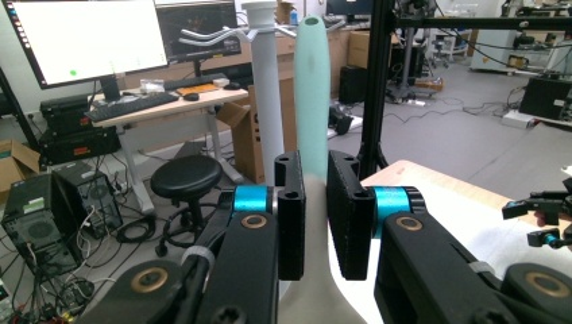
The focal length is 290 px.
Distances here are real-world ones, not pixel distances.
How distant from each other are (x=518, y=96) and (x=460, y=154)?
76.23 inches

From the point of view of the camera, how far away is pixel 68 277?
1350mm

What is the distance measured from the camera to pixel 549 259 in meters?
0.541

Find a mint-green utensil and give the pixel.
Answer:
(312, 95)

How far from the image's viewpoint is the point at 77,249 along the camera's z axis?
1.400 meters

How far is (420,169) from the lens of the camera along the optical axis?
0.888m

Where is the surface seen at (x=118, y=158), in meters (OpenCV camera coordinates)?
(-1.398, -0.023, 2.436)

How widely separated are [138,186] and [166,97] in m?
0.663

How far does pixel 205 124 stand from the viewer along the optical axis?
2.122 m

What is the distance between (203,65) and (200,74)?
0.583 feet

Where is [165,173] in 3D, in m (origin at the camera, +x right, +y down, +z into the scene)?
(-0.541, 0.055, 1.319)

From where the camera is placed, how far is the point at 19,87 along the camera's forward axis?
231.8 centimetres

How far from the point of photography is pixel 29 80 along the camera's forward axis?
233.7 centimetres

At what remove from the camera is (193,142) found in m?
2.516

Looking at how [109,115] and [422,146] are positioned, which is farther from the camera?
[422,146]

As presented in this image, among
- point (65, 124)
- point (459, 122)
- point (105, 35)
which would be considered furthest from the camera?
point (459, 122)

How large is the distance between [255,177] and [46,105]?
1.847 metres

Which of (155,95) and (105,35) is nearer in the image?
(105,35)
